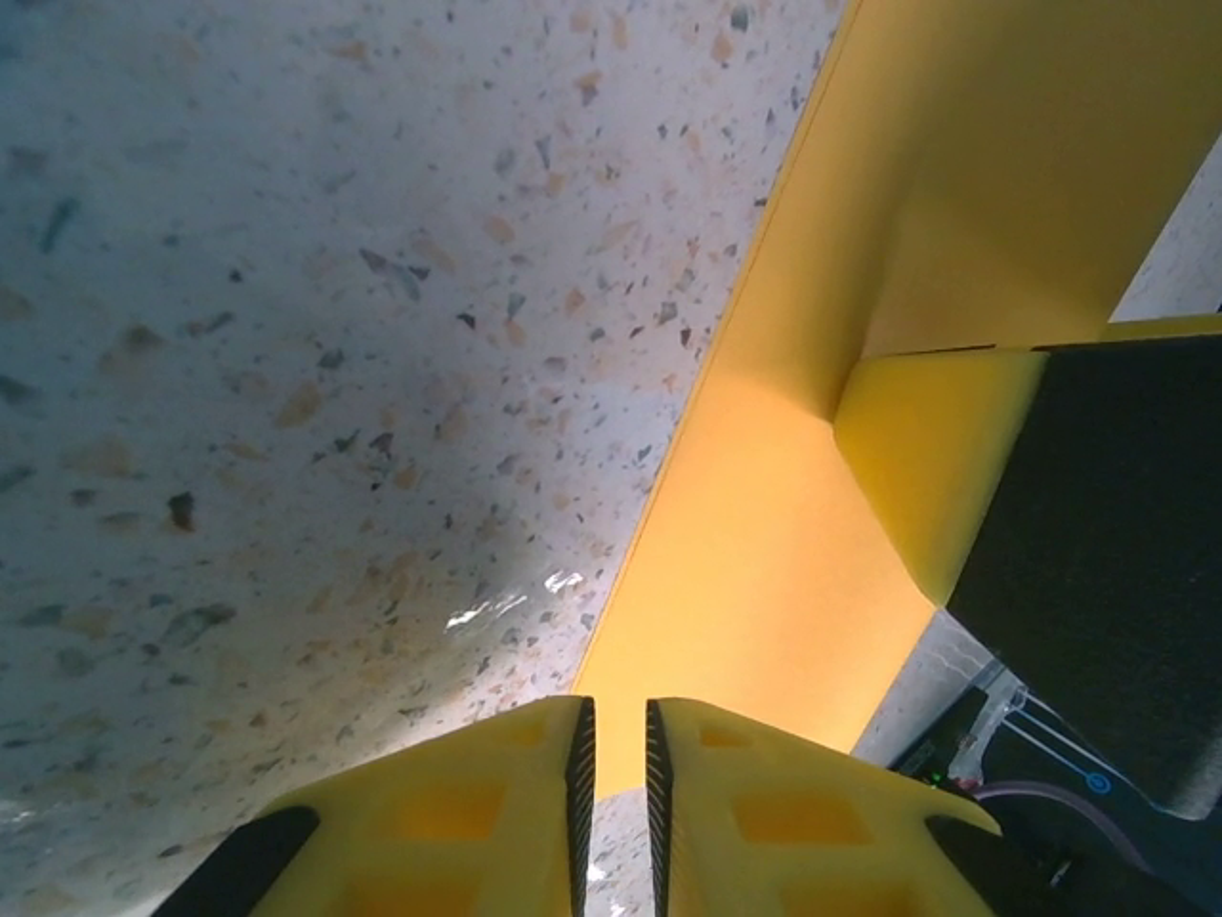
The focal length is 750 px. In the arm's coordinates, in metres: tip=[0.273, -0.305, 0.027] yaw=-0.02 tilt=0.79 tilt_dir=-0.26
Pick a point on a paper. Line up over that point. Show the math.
Paper: at (764, 516)
Going straight down, the gripper lands at: (531, 648)
Error right in the picture ≈ 0.052 m
Error up in the picture ≈ -0.007 m (measured in the arm's xy plane; from this camera angle, the point appears above the landing spot)
Picture right, in the arm's axes = (cos(yaw), sin(yaw)) = (cos(-0.02), sin(-0.02)) = (1.000, -0.020)
Picture up, in the arm's axes = (-sin(yaw), cos(yaw)) = (0.020, 1.000)
Move = error right * picture right + error up * picture up = 0.052 * (1.000, -0.020) + (-0.007) * (0.020, 1.000) = (0.052, -0.008) m
Goal = tip + move = (0.273, -0.305) + (0.052, -0.008) = (0.325, -0.313) m
Length of the move = sqrt(0.052^2 + (-0.008)^2) = 0.053 m
Already lined up (within 0.02 m)? 0.053 >= 0.02, so no
